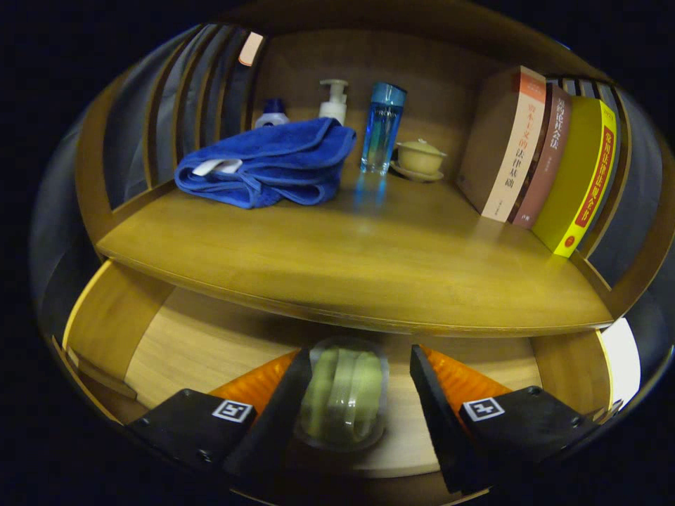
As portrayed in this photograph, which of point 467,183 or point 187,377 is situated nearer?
point 187,377

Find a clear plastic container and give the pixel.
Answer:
[342,393]

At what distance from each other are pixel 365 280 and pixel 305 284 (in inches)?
1.44

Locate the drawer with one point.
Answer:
[198, 344]

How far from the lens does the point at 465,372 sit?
90mm

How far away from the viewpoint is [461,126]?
12.72 inches

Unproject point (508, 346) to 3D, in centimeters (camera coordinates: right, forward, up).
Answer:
(21.0, 20.6, -13.4)

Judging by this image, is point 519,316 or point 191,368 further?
point 191,368

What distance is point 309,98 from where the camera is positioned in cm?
33.7

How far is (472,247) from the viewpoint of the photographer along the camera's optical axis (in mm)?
184

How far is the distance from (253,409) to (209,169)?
0.216 metres

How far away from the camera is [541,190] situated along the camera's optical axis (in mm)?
209

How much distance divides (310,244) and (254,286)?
0.056 meters

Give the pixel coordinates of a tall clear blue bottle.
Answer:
(383, 126)

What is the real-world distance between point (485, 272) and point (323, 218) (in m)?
0.146

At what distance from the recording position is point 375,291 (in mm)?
130

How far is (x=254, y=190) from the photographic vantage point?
19.3 centimetres

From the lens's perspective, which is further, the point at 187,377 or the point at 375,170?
the point at 375,170

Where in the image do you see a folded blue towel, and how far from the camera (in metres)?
[272, 165], 0.191 metres

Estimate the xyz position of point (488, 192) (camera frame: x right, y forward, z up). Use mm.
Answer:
(194, 245, 95)

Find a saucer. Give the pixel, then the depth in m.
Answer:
(420, 176), 0.328 m

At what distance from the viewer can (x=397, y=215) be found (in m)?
0.224

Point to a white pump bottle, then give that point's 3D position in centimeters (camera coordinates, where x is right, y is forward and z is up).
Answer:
[333, 102], at (-1.5, 31.1, 29.4)
